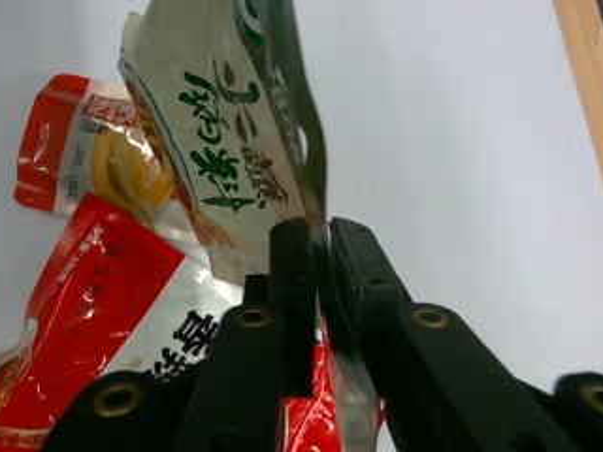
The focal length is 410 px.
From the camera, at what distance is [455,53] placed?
1.145 feet

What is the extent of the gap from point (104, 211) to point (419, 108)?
9.59 inches

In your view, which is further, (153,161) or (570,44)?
(570,44)

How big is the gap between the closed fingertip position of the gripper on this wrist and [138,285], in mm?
153

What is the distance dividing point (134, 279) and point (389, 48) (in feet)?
0.85

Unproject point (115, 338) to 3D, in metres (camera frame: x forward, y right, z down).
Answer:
(0.218, -0.101, 0.061)

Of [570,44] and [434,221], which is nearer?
[434,221]

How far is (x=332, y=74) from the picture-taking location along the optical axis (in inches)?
12.23

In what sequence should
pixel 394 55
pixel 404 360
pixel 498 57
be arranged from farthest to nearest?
pixel 498 57 > pixel 394 55 > pixel 404 360

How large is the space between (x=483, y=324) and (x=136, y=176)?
0.26 m

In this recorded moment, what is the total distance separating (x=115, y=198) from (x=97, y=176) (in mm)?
16

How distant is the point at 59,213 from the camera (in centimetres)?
23.0

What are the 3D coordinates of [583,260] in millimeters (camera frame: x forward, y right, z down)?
(345, 231, 29)

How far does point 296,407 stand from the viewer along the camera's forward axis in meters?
0.25

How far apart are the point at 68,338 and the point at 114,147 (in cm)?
10.8

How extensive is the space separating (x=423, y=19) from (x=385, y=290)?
1.114 ft

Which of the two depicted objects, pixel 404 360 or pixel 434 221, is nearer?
pixel 404 360

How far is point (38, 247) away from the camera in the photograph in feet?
0.75

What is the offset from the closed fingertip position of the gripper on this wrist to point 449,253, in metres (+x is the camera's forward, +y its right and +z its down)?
(0.197, 0.106, 0.014)

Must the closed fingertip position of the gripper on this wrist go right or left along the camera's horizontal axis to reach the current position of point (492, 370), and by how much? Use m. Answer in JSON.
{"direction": "right", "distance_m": 0.023}

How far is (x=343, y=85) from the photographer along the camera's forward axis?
31.2cm

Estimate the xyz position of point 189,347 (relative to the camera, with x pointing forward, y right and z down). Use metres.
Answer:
(0.239, -0.066, 0.072)

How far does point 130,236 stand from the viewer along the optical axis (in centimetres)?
23.5

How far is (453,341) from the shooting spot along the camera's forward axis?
0.213 ft

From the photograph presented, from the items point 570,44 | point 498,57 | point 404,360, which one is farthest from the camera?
point 570,44

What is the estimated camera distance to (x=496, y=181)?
0.34 metres

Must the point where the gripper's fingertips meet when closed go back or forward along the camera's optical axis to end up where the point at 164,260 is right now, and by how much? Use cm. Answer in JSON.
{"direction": "forward", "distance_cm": 12.8}
